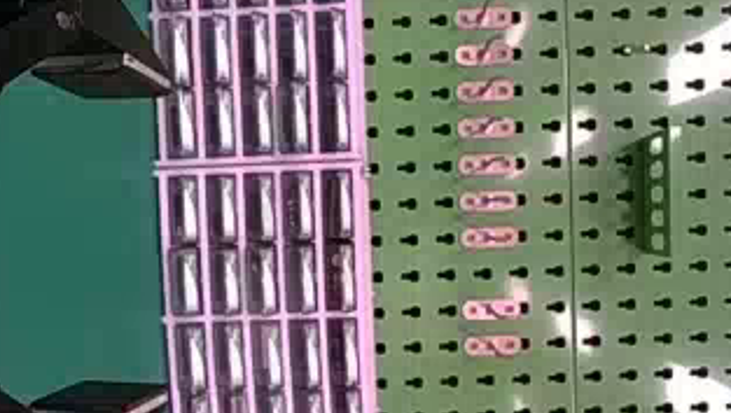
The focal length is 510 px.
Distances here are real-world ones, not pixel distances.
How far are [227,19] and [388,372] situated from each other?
1.594 ft

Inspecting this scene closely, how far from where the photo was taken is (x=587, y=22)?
685 mm

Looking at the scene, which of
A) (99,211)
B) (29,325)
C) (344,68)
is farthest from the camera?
(344,68)

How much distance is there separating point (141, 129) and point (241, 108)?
0.105m

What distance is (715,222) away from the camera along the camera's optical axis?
659 millimetres

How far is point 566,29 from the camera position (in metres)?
0.688

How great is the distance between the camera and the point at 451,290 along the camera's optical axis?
0.687 meters

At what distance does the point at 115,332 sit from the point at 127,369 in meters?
0.042

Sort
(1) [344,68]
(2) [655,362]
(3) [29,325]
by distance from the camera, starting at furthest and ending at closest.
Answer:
(2) [655,362] → (1) [344,68] → (3) [29,325]

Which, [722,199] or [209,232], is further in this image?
[722,199]

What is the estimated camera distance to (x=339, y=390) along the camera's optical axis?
552 millimetres

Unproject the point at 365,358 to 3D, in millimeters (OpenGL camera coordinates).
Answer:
(0, -180, -588)

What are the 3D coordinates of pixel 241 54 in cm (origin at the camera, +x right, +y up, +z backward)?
(-13.4, 16.5, -57.0)

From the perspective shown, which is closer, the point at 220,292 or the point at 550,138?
the point at 220,292

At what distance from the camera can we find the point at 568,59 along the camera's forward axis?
0.686 metres

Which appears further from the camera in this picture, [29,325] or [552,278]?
[552,278]

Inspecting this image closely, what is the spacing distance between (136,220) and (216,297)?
0.114m

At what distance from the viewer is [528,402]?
2.201 ft

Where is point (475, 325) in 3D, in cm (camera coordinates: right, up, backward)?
(15.2, -16.5, -68.2)

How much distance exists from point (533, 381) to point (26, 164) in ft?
2.044

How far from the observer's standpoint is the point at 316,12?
56.2 centimetres

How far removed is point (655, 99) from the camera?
67.4 centimetres

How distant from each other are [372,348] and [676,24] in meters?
0.603
